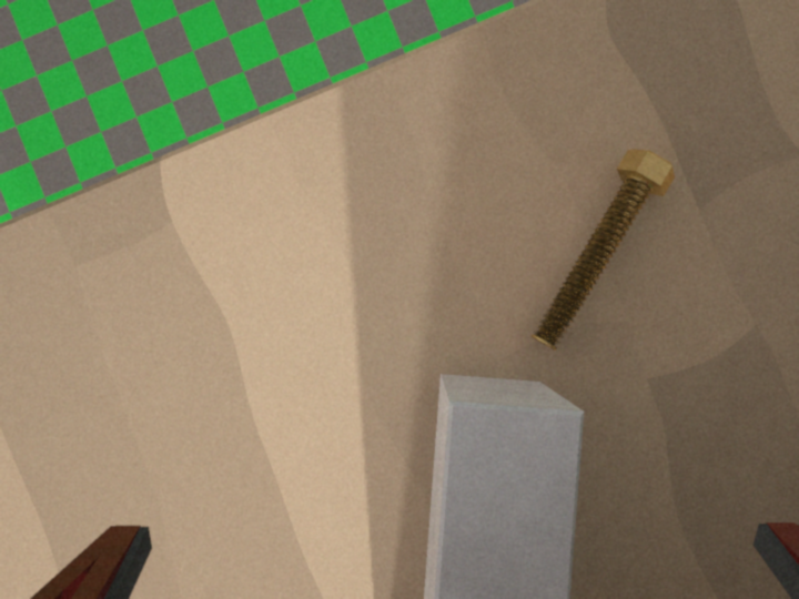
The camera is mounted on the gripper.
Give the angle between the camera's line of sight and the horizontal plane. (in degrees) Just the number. 88
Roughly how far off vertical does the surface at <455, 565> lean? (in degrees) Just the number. 90
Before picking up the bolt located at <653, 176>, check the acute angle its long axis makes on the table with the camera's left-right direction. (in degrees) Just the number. 59
